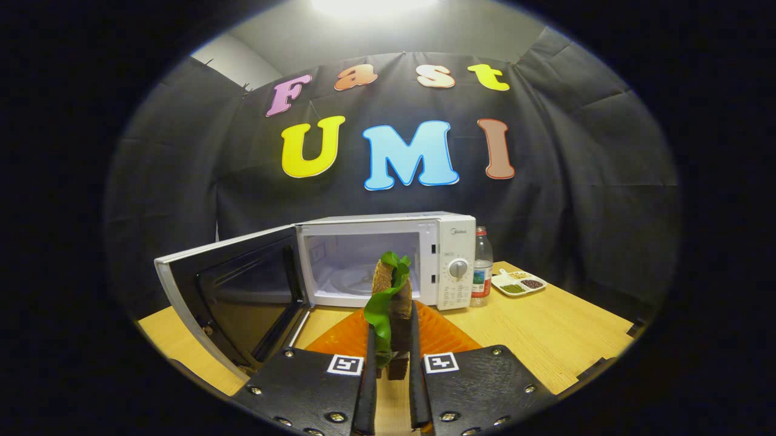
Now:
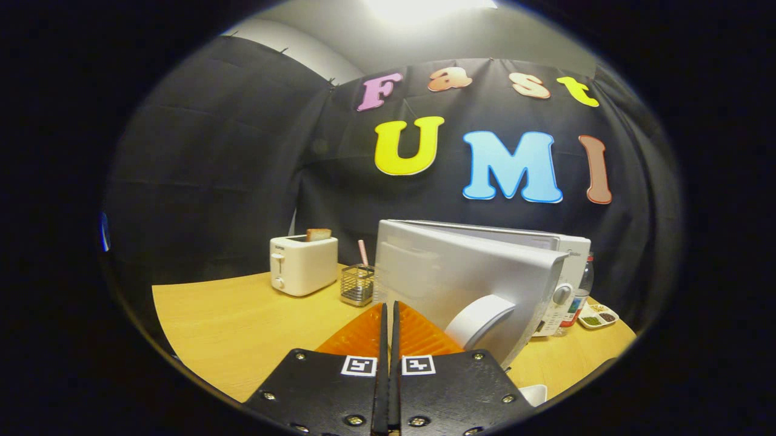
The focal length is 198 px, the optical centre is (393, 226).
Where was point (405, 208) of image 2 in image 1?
[315, 208]
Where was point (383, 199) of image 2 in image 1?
[294, 202]
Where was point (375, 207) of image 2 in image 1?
[288, 211]
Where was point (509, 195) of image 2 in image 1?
[407, 182]
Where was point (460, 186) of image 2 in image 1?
[362, 180]
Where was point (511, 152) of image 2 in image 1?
[408, 143]
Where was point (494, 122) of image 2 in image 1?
[393, 115]
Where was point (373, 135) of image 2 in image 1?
[280, 140]
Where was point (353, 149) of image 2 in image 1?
[263, 156]
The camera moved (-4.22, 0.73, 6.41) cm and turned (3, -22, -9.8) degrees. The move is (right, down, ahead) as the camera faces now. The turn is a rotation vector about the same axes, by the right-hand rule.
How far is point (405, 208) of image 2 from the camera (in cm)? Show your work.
Same point in image 1: (315, 208)
Lens distortion: small
Corrected for the turn = (315, 208) rotated by (-3, 22, 9.8) degrees = (398, 214)
Disparity in x = 398 − 405 = -7 px, too small to triangulate
Depth by eye ≈ 72.4 cm
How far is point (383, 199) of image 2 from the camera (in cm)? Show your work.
Same point in image 1: (294, 202)
Lens distortion: too large to triangulate
Depth by eye ≈ 76.4 cm
